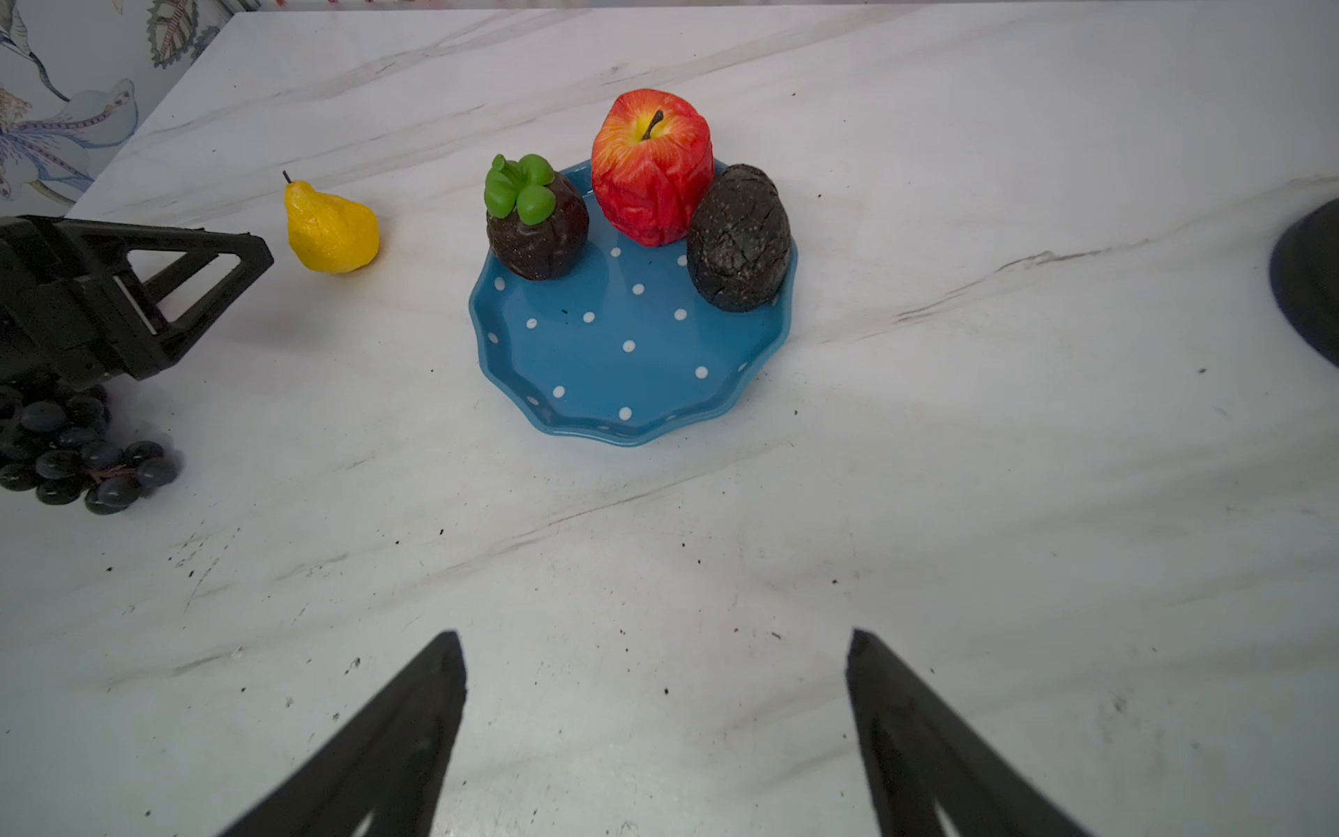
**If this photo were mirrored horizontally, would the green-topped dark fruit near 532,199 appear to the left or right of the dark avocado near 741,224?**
right

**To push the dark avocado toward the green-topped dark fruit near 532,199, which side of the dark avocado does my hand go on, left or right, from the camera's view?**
right

